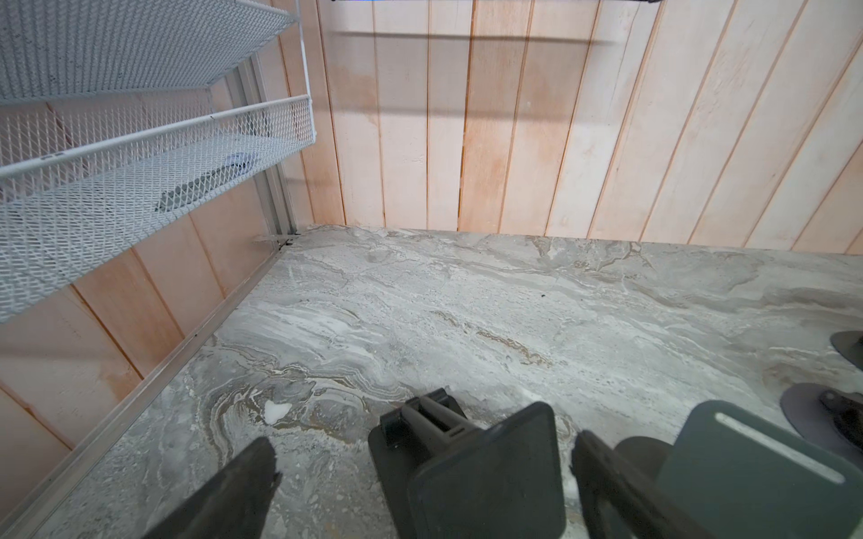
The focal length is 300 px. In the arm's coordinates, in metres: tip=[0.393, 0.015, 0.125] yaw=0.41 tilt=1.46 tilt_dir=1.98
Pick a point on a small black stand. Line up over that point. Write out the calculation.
Small black stand: pixel (469, 481)
Spot straight below the gripper: (424, 476)
Error right in the picture ≈ 0.016 m
Error up in the picture ≈ 0.002 m
Picture right, in the arm's axes = (cos(yaw), sin(yaw)) = (cos(0.41), sin(0.41)) = (0.917, 0.399)
Picture up, in the arm's axes = (-sin(yaw), cos(yaw)) = (-0.399, 0.917)
Move = error right * picture right + error up * picture up = 0.016 * (0.917, 0.399) + 0.002 * (-0.399, 0.917) = (0.014, 0.008) m
Target = tip + move = (0.393, 0.015) + (0.014, 0.008) = (0.407, 0.023) m
Distance to move = sqrt(0.014^2 + 0.008^2) = 0.016 m
Already lined up (within 0.02 m)? 0.016 < 0.02, so yes
